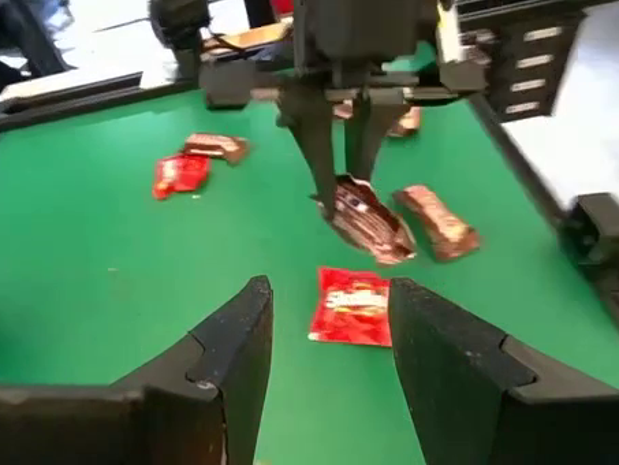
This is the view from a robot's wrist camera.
**If the camera pans left, will the crinkled red packet at <182, 170> drift toward the middle of the frame?**
yes

**In a depth image where larger numbers mean farther from the camera, which would have the smaller value, the crinkled red packet at <182, 170> or the bright red candy packet at <349, 322>?**
the bright red candy packet

**Going straight to the bright red candy packet at <349, 322> from the crinkled red packet at <182, 170>, does the wrist move toward the image's left or right side?**
right

